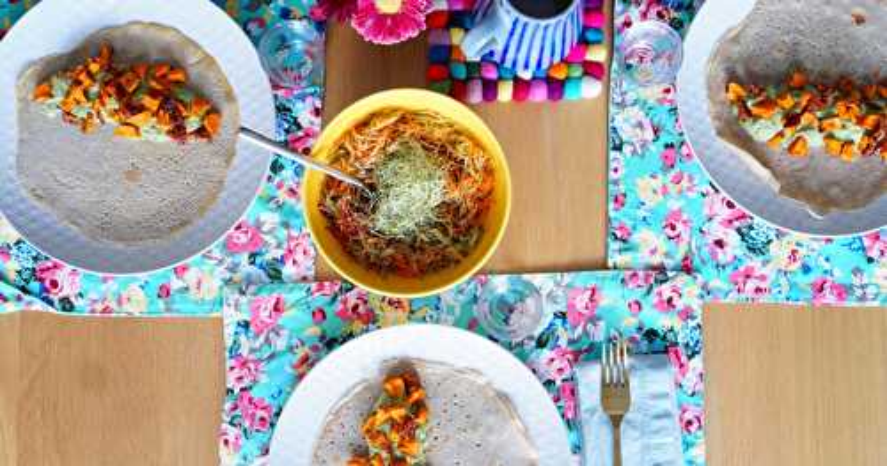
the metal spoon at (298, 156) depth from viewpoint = 1.14 m
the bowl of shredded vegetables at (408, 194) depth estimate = 1.19 m
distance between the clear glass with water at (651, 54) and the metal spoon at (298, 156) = 0.37 m
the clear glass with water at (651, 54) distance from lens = 1.26 m
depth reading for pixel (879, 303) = 1.26 m
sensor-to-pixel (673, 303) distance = 1.25 m
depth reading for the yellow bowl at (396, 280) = 1.18 m
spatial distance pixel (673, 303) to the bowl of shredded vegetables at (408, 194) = 0.28 m
